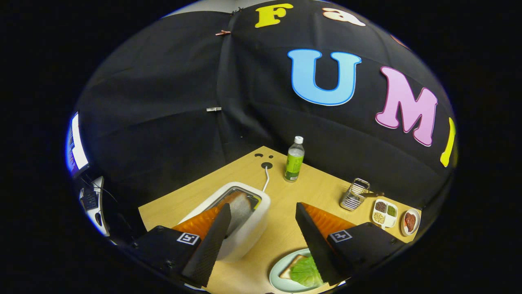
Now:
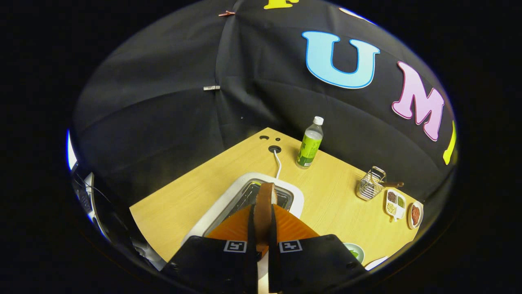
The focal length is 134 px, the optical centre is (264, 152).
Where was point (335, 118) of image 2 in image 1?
[320, 135]
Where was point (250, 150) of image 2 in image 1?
[245, 166]
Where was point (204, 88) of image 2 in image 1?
[207, 109]
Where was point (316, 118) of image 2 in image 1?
[296, 138]
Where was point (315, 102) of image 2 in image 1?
[301, 121]
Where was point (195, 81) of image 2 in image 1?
[199, 103]
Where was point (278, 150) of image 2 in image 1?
[269, 166]
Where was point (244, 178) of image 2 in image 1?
[226, 185]
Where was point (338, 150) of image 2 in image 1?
[326, 165]
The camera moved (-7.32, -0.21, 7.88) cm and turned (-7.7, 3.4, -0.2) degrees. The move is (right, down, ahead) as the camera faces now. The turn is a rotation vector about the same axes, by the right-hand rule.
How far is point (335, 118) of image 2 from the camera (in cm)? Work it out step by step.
Same point in image 1: (320, 135)
Lens distortion: too large to triangulate
Depth by eye ≈ 50.4 cm
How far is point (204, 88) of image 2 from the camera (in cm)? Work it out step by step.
Same point in image 1: (207, 109)
Lens distortion: too large to triangulate
Depth by eye ≈ 59.6 cm
